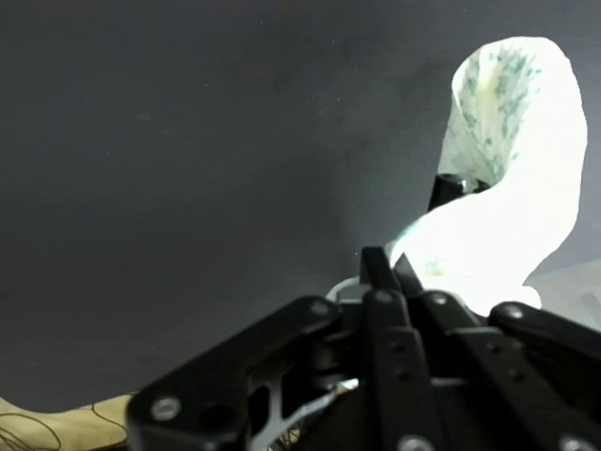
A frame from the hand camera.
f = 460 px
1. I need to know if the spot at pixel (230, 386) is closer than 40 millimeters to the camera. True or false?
false
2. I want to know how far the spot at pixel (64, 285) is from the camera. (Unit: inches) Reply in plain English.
The z-distance from the camera to the spot at pixel (64, 285) is 20.6 inches.
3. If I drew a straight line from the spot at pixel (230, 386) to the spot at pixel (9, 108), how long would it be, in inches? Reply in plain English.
The spot at pixel (230, 386) and the spot at pixel (9, 108) sit about 15.6 inches from each other.
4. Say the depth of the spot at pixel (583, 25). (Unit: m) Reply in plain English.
In camera coordinates, the spot at pixel (583, 25) has a depth of 0.366 meters.
